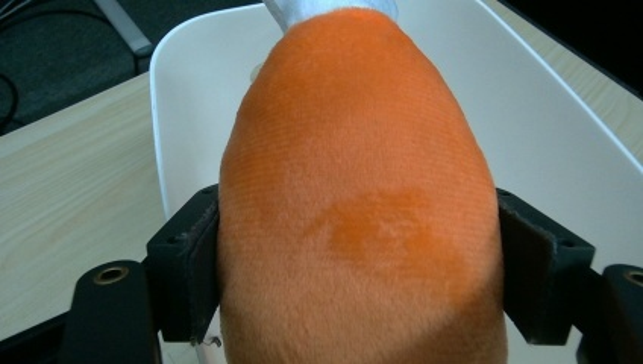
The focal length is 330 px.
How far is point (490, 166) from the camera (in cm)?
23.1
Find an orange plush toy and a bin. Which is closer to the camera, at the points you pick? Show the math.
Orange plush toy: pixel (357, 188), depth ≈ 6.0 cm
Bin: pixel (560, 152), depth ≈ 18.0 cm
Compare the depths: 6.0 < 18.0
Closer: orange plush toy
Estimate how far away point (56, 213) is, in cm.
25.9
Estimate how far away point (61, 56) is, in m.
1.194
